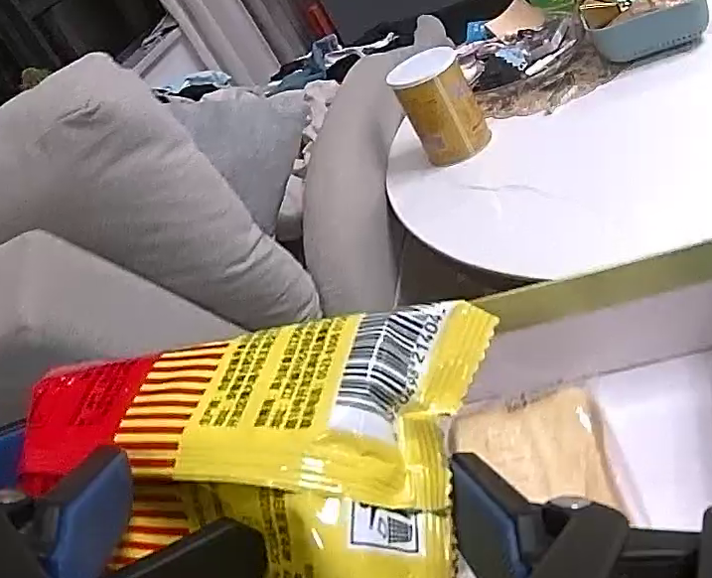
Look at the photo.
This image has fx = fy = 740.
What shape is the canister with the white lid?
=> It's a cylinder.
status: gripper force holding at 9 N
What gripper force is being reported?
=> 9 N
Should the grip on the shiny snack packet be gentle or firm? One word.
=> Gentle
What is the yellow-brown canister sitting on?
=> the white table
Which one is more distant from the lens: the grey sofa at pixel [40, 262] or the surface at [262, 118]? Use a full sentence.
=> Of the grey sofa at pixel [40, 262] and the surface at [262, 118], the camera is farther from the surface at [262, 118].
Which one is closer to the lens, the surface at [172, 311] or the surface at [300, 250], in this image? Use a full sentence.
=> In this photo, of the surface at [172, 311] and the surface at [300, 250], the one closer to the camera is the surface at [172, 311].
